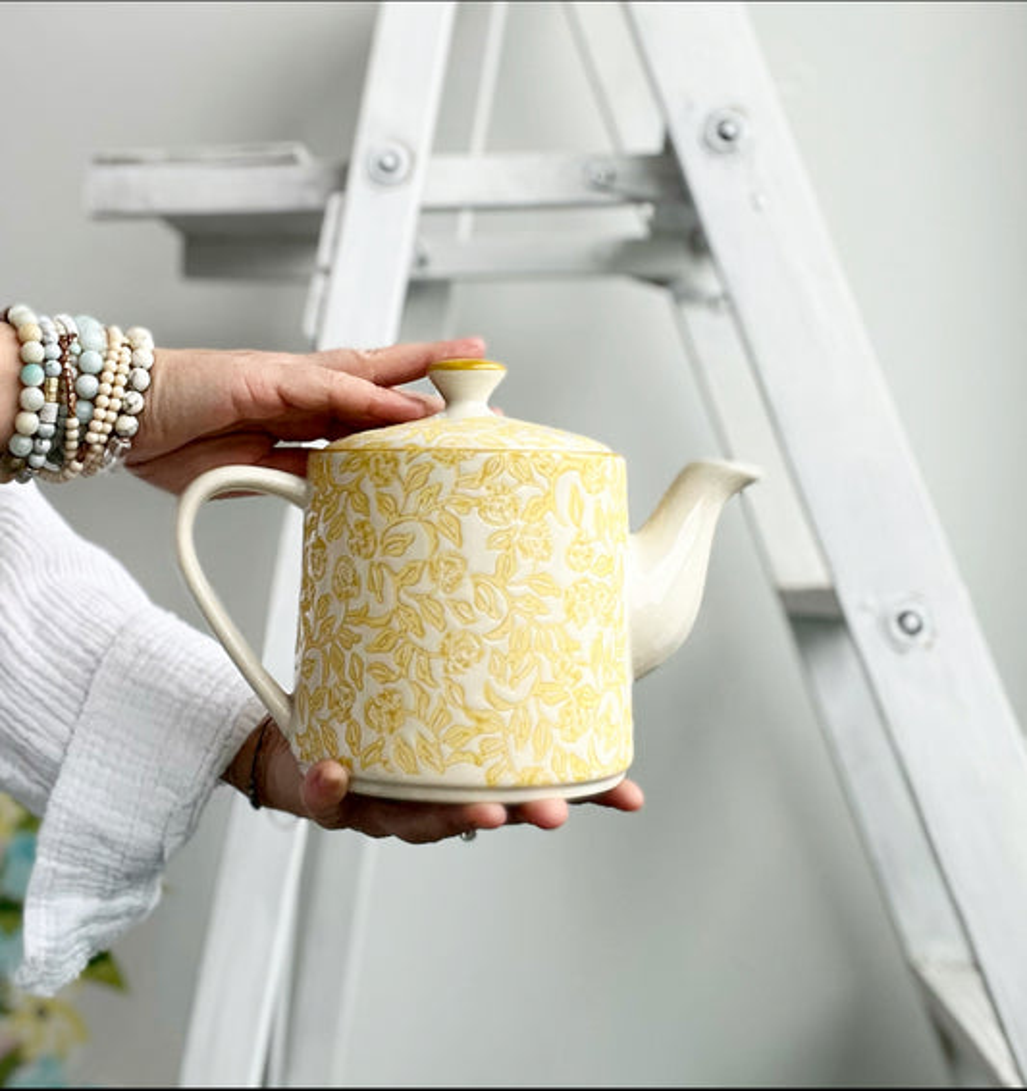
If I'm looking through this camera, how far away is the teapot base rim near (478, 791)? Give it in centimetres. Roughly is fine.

That's 77 centimetres.

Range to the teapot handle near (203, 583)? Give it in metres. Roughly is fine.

I'd estimate 0.82 metres.

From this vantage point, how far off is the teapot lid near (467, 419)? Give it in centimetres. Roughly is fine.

The camera is 80 centimetres from the teapot lid near (467, 419).

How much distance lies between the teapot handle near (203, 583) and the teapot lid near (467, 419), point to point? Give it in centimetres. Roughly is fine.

I get 12 centimetres.

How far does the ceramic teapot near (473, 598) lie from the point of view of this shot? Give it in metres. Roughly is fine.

About 0.77 metres from the camera.

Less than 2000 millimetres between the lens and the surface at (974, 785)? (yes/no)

Yes

